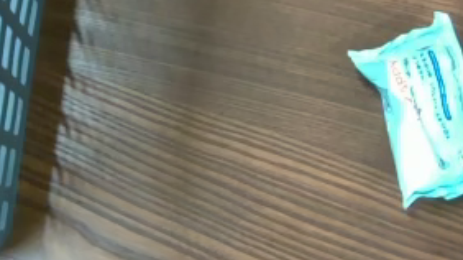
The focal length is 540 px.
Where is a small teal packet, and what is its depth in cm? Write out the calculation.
Position in the image: (417, 71)
Endpoints: (400, 36), (457, 195)
Apparent size = √((457 − 400)² + (195 − 36)²) = 169 px
Real size ≈ 11.6 cm
Depth = focal length × real size / apparent size = 540 × 11.6 / 169 = 37.1 cm
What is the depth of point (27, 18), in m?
0.371
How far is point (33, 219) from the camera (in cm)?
41.7
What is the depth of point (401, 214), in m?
0.385
